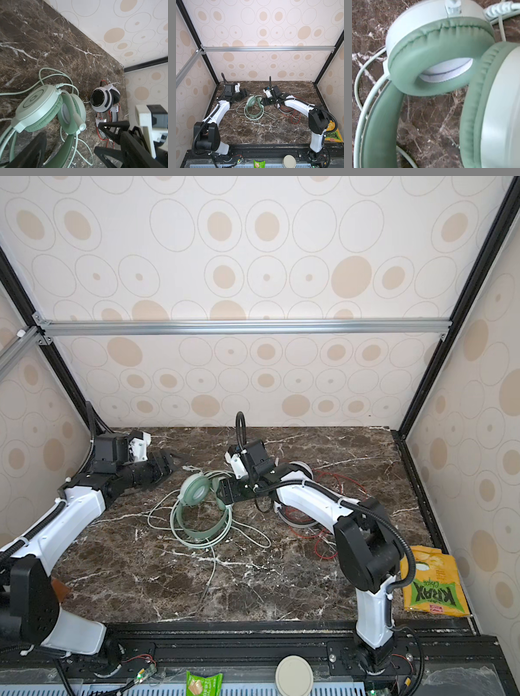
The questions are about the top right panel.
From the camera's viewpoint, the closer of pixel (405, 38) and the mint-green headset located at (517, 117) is the mint-green headset located at (517, 117).
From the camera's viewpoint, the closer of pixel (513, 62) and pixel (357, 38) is pixel (513, 62).
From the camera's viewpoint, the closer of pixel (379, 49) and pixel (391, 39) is pixel (391, 39).
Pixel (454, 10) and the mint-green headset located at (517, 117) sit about 0.09 m from each other.
